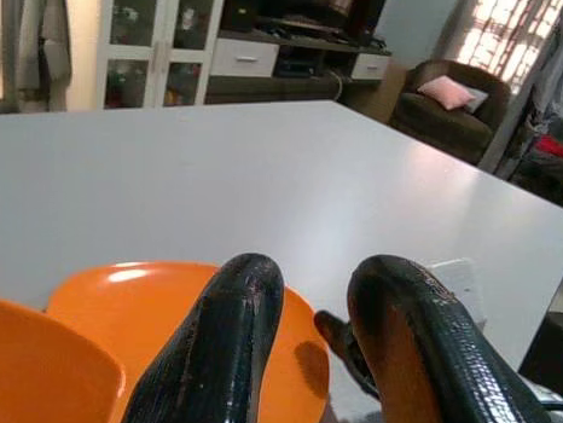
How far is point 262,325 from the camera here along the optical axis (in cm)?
8.6

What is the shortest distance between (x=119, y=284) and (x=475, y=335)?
405 millimetres

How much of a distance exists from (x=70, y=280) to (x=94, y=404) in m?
0.157

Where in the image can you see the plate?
(151, 309)

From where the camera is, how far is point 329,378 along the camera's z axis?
1.292 feet

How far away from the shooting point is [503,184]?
1047 mm

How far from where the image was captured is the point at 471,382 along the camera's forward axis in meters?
0.061

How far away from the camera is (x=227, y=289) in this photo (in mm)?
87

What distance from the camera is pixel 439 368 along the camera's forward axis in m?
0.065

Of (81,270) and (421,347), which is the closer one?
(421,347)

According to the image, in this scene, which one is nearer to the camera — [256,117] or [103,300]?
[103,300]

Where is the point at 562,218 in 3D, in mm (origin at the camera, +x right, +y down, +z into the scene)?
(547, 14, 967)

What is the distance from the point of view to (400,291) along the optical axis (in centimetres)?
8.2

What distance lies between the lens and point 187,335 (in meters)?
0.075

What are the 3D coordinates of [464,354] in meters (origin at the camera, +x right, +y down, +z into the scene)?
(0.024, 0.019, 0.065)

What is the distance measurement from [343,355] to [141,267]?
0.204m

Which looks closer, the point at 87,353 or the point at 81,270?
the point at 87,353

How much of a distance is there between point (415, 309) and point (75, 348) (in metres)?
0.278
